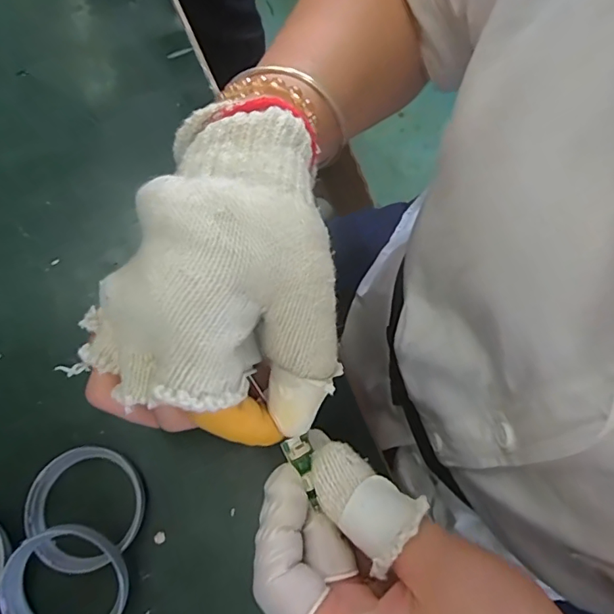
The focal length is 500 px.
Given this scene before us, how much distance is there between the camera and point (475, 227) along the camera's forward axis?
0.20 metres

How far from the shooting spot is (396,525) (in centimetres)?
18.4

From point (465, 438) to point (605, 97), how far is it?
16.8 cm

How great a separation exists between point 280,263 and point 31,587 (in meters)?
0.22

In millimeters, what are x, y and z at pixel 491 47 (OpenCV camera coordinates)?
(73, -103, 196)

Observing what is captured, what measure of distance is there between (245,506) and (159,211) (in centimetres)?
16.5

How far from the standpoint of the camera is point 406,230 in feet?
1.44

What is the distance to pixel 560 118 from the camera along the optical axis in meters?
0.16

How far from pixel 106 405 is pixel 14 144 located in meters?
0.23

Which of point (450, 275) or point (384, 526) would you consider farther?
point (450, 275)

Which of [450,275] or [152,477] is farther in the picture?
[152,477]

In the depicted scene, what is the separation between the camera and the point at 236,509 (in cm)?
26.5

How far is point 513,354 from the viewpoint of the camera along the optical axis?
19.3 centimetres

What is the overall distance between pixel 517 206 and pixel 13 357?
11.06 inches

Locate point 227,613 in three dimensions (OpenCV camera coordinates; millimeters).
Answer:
(-40, 153, 249)

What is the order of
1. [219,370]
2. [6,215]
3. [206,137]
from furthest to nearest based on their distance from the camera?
[6,215]
[206,137]
[219,370]

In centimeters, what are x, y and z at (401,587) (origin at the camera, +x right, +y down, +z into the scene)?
(3.3, 9.9, 17.5)

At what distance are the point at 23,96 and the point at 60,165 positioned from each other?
64mm

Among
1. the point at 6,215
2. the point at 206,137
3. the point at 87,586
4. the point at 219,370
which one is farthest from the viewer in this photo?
the point at 6,215

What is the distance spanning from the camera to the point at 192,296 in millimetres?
173

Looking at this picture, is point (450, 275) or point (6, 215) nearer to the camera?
point (450, 275)

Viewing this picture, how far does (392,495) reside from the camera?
0.642ft

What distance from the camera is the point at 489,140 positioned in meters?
0.19
